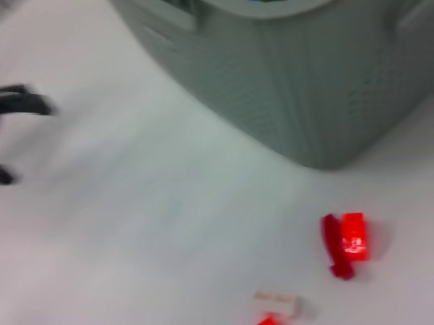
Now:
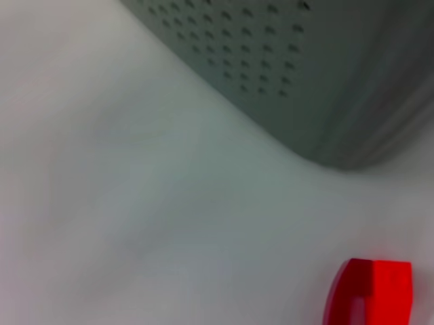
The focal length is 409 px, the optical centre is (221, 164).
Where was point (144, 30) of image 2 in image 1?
[209, 112]
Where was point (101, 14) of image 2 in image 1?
[186, 108]
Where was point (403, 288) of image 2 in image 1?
[360, 227]
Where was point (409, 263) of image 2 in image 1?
[361, 213]
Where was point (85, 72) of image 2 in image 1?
[180, 140]
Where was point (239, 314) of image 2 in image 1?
[271, 257]
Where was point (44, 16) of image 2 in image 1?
[157, 115]
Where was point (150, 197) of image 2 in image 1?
[218, 201]
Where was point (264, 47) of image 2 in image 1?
[252, 107]
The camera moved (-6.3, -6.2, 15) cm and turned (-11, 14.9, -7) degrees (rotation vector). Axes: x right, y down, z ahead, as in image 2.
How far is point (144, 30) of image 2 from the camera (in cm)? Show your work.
Match in image 1: (209, 112)
Lens distortion: small
Corrected for the turn = (209, 112) rotated by (11, -14.9, 7) degrees = (108, 17)
Shift in x = 108 - 144 = -36 px
Pixels from centre = 108 - 221 = -113 px
Depth = (focal length · move right - pixels from centre · move ahead) / shift = (409 · (-6.3) - (-113) · 15) / (-36) = (-2576.7 - (-1695)) / (-36) = -881.7 / (-36) = 24.5 cm
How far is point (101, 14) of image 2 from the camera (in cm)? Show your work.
Match in image 1: (186, 108)
Lens distortion: small
Corrected for the turn = (186, 108) rotated by (11, -14.9, 7) degrees = (82, 7)
Shift in x = 82 - 101 = -19 px
Pixels from centre = 82 - 221 = -139 px
Depth = (focal length · move right - pixels from centre · move ahead) / shift = (409 · (-6.3) - (-139) · 15) / (-19) = (-2576.7 - (-2085)) / (-19) = -491.7 / (-19) = 25.9 cm
